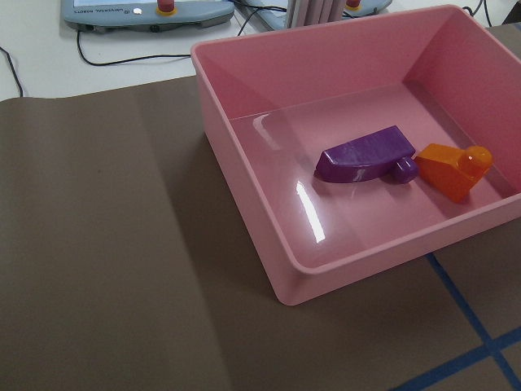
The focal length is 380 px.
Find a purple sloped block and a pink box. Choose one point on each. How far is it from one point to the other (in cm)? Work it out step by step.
Purple sloped block: pixel (383, 152), depth ≈ 38.9 cm
Pink box: pixel (290, 94), depth ≈ 44.5 cm
Gap across the image ≈ 11.8 cm
Depth gap = 44.5 − 38.9 = 5.6 cm
Total distance = √(gap across the image² + depth gap²) = √(11.8² + 5.6²) = 13.1 cm
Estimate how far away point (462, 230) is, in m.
0.323
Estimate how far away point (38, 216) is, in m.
0.350
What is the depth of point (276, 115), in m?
0.450
